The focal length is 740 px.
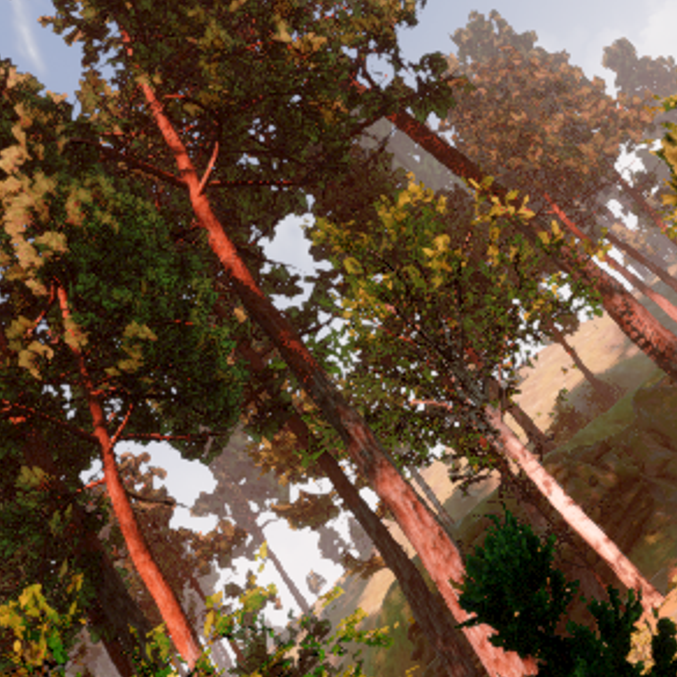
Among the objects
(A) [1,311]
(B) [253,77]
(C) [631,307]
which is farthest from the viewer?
(B) [253,77]

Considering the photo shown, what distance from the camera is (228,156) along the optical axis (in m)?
33.3

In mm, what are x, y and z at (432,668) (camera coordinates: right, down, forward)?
(4440, 14790, 38685)

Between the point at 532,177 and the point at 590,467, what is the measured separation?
31.9m

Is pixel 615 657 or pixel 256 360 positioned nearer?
pixel 615 657

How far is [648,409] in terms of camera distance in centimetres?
4446

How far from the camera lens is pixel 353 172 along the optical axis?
45481 mm

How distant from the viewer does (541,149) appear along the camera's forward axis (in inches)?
2283

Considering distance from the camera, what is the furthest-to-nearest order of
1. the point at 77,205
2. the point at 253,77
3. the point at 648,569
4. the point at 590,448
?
the point at 590,448 > the point at 648,569 > the point at 253,77 > the point at 77,205

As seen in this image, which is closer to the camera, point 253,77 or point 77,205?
point 77,205

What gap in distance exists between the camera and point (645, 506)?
39.9 metres

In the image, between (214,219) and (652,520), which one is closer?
(214,219)

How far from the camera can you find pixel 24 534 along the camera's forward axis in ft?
65.1

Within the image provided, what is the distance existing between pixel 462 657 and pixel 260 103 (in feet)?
73.0

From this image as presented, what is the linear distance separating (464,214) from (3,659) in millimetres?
43783

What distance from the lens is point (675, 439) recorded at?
140 feet

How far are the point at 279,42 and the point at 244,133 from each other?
5393 mm

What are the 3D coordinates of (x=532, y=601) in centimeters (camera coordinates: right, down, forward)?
(136, 175, 568)

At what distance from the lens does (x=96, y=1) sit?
88.7 feet

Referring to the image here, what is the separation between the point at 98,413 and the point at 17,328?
4.29 meters

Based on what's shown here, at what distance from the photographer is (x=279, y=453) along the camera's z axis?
56528mm

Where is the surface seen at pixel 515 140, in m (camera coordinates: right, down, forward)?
(14.99, -17.00, 60.26)

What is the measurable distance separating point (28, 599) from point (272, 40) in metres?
24.0
